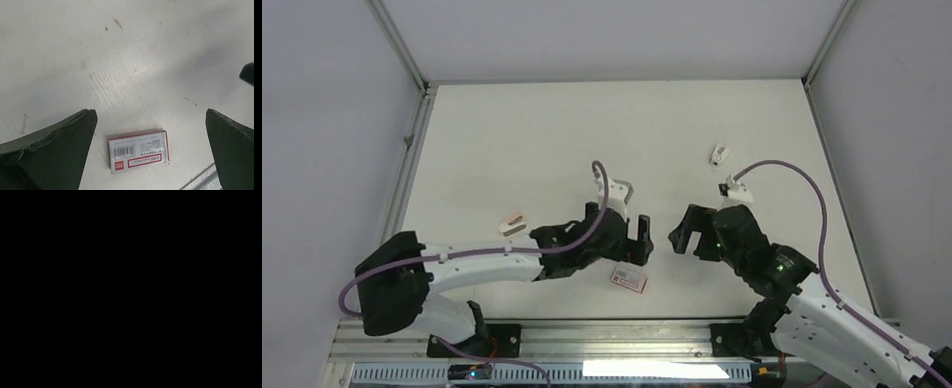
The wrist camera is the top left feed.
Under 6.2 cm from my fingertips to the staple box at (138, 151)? no
